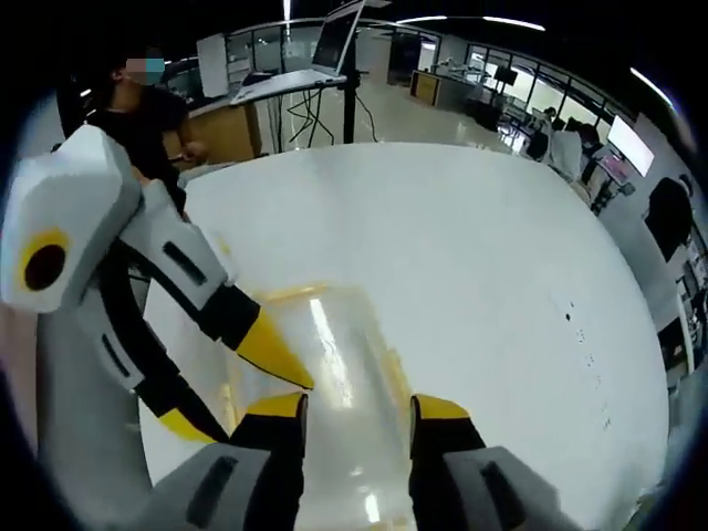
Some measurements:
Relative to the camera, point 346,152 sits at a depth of 42.4 cm.
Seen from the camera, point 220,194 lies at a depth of 33.8 cm.
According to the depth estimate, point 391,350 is 21.4 cm from the camera.
